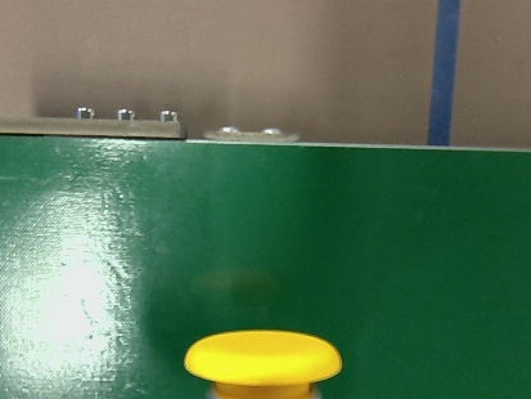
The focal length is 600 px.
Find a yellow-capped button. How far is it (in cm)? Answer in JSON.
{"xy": [256, 367], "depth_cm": 15.0}
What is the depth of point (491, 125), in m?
0.270
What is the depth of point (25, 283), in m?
0.205
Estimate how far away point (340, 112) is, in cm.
26.9
